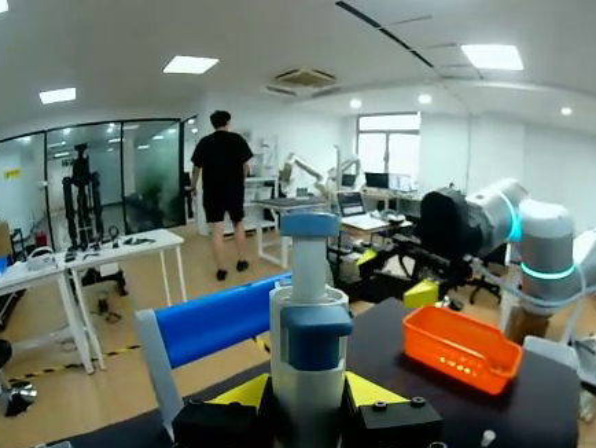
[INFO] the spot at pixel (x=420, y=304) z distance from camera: 29.1 cm
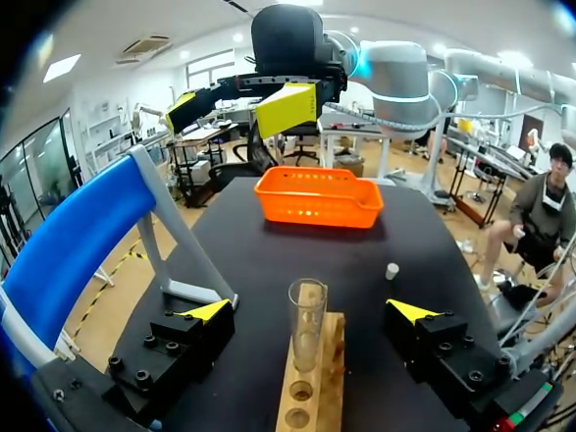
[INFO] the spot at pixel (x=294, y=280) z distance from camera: 36.3 cm
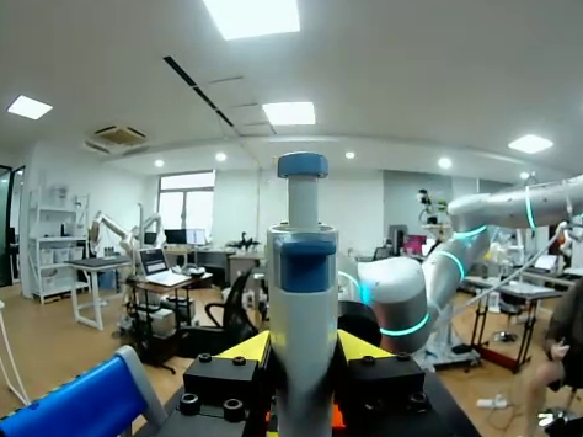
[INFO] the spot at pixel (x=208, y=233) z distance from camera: 558.2 cm
